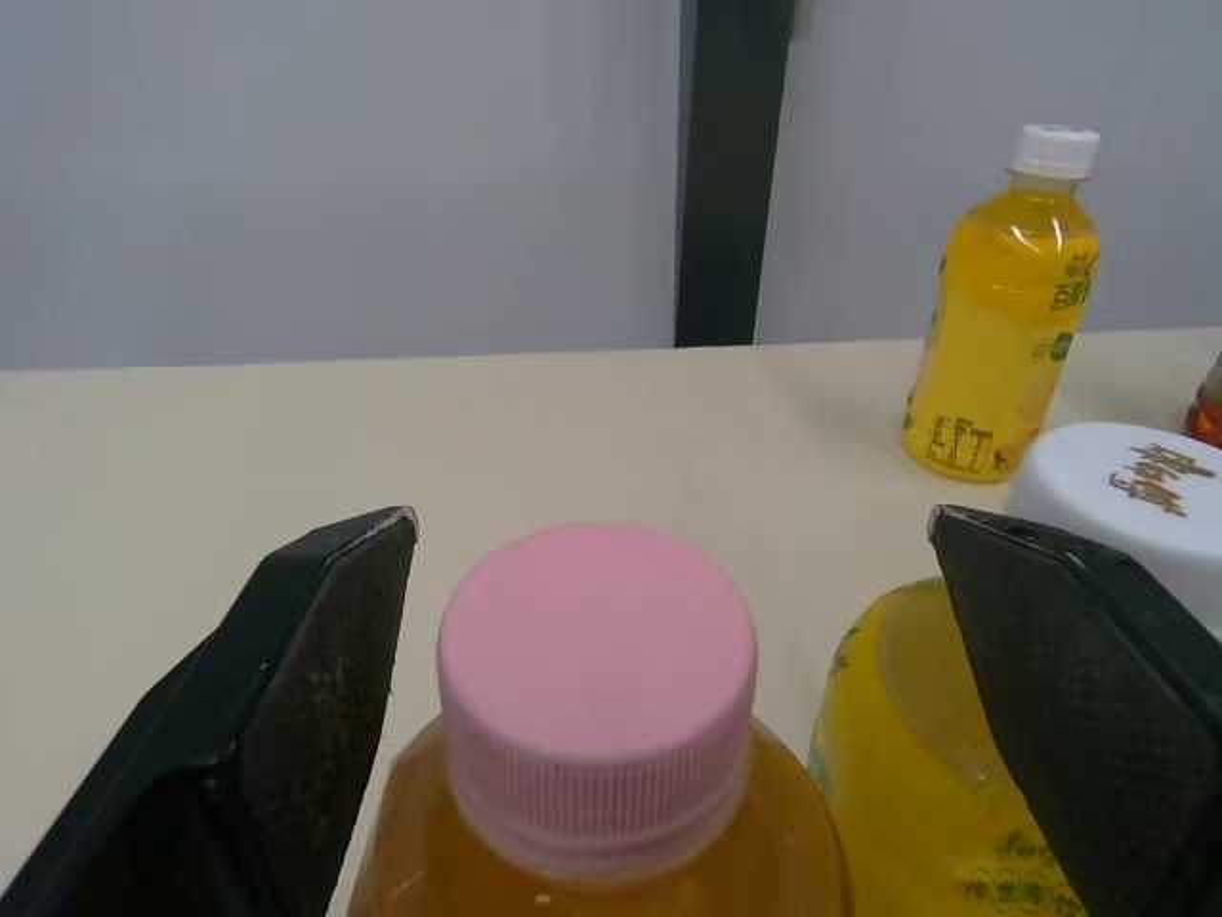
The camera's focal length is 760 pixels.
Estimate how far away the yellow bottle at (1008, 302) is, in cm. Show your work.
Actual span ≈ 15.6 cm
Endpoints: (965, 478), (1053, 126)
Span in pixels = √((1053 − 965)² + (478 − 126)²) = 363 px
Depth = focal length × actual span / span in pixels = 760 × 15.6 / 363 = 32.7 cm
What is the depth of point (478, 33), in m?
0.50
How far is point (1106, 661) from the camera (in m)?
0.07
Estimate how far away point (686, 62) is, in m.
0.52
